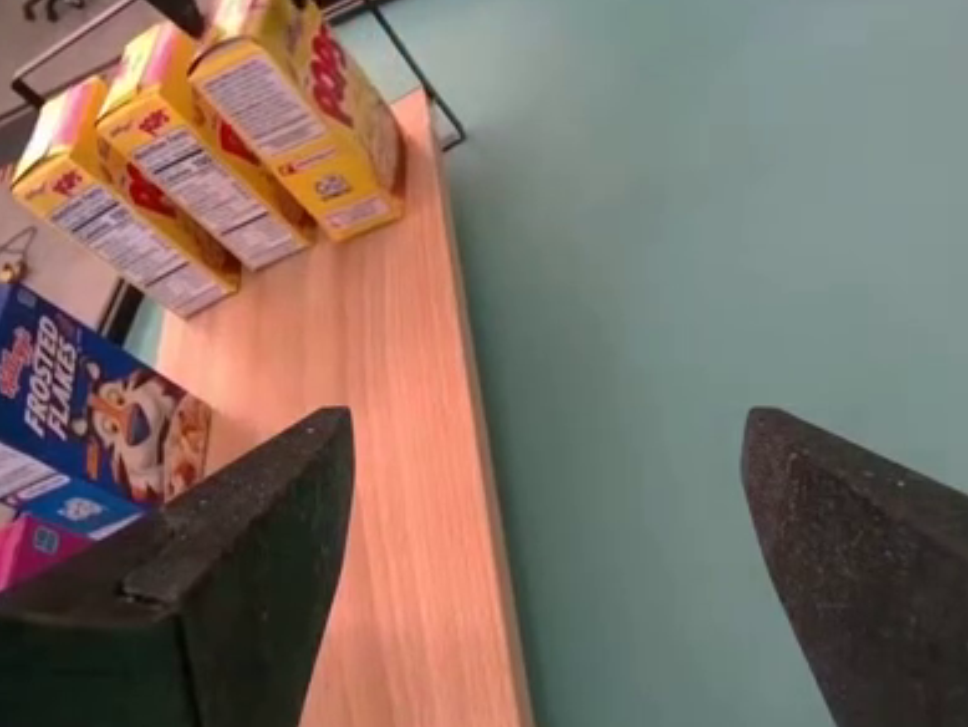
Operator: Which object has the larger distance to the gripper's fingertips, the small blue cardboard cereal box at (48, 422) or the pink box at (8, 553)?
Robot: the small blue cardboard cereal box
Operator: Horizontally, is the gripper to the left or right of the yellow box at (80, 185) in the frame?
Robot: right
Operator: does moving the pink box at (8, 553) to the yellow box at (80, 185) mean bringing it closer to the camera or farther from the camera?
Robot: farther
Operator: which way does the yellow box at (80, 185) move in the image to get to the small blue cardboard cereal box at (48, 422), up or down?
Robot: down
